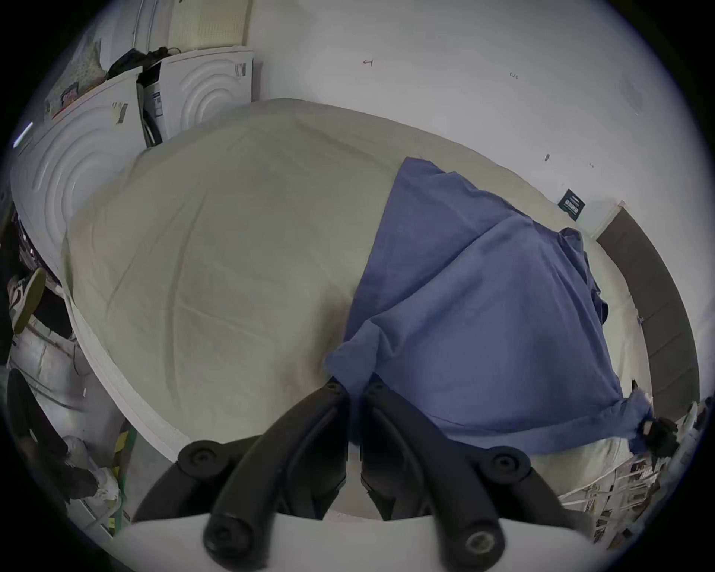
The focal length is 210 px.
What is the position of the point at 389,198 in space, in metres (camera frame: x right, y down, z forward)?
(0.045, -0.127, 0.284)

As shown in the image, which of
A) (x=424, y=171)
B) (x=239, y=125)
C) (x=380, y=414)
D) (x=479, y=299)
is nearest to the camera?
(x=380, y=414)

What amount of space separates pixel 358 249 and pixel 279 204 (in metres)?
0.121

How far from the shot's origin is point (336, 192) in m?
0.273

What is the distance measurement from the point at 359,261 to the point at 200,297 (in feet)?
0.528

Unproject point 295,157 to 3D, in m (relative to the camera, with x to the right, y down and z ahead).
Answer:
(-0.111, -0.232, 0.321)

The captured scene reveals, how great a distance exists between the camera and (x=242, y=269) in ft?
0.605

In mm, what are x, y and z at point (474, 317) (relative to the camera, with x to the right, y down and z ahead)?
(125, 33, 204)

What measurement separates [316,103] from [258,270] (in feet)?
3.507

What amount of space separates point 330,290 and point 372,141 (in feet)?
1.441

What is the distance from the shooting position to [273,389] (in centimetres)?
13.6

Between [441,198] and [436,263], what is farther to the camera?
[441,198]

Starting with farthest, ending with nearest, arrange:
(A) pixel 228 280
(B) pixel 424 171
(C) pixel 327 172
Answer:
(B) pixel 424 171 > (C) pixel 327 172 > (A) pixel 228 280

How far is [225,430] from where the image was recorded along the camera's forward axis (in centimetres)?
11.0

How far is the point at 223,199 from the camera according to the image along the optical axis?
0.236 meters

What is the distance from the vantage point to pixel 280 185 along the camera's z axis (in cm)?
26.5

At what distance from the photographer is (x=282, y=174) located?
283 mm

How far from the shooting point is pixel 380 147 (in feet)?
1.368

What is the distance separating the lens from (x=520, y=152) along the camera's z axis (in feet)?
2.254

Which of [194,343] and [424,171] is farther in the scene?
[424,171]

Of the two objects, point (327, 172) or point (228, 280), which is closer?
point (228, 280)

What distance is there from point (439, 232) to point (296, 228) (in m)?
0.180

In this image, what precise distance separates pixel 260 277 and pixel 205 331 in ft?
0.234
